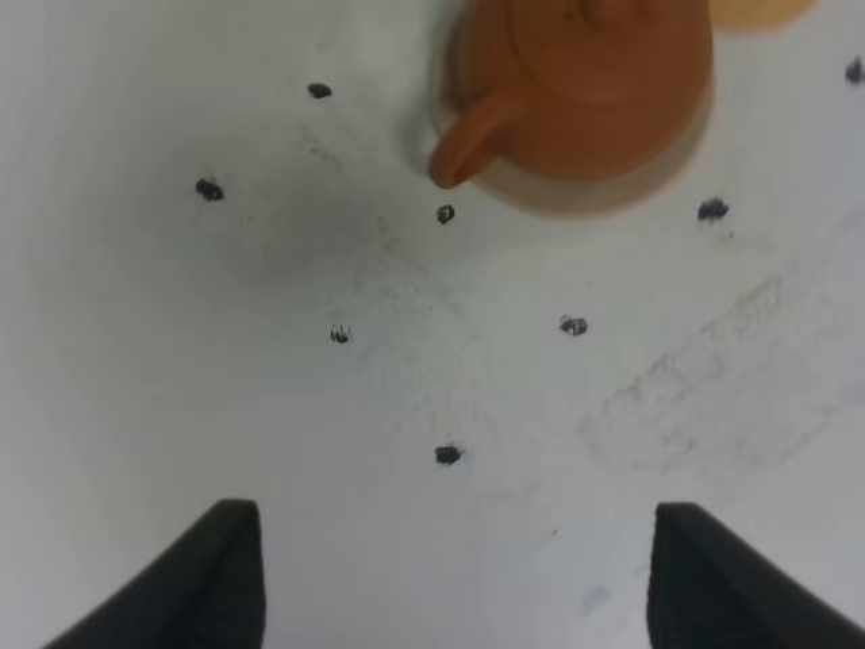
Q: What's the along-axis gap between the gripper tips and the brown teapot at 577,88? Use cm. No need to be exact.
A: 17 cm
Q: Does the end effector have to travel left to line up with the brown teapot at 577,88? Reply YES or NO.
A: NO
